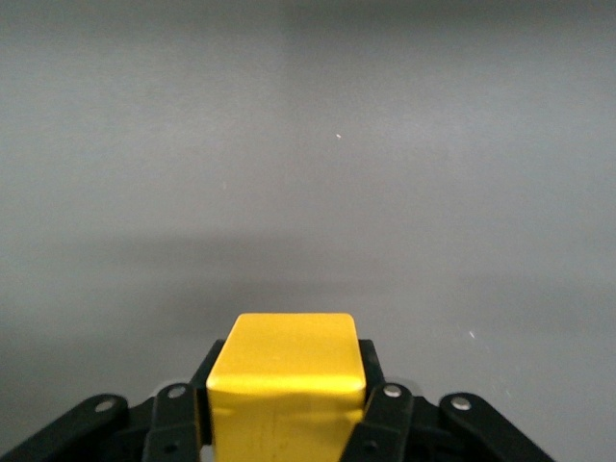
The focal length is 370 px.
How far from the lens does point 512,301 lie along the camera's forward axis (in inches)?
15.60

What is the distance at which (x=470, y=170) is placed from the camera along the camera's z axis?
1.219 ft

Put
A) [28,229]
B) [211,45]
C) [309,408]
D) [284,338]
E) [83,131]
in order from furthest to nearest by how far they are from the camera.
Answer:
1. [28,229]
2. [83,131]
3. [211,45]
4. [284,338]
5. [309,408]

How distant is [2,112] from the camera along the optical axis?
0.387 m

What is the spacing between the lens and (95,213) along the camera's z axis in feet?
1.322

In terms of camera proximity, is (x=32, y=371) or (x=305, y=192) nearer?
(x=305, y=192)

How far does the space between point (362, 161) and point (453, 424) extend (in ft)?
0.990

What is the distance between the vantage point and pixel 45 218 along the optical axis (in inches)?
16.05

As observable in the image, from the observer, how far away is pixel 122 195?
0.397 m

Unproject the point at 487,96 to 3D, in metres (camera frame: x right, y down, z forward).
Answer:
(0.171, -0.131, 0.357)

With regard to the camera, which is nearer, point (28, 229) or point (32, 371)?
point (28, 229)

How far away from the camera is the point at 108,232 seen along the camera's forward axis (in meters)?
0.406

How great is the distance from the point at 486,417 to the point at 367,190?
0.297 m

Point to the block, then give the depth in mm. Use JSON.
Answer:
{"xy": [286, 386], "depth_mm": 114}

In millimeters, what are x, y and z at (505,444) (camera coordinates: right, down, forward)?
(47, 51, 89)

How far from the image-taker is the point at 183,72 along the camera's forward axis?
0.369 meters

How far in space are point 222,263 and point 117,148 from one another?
162mm

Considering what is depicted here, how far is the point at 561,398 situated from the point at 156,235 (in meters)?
0.487
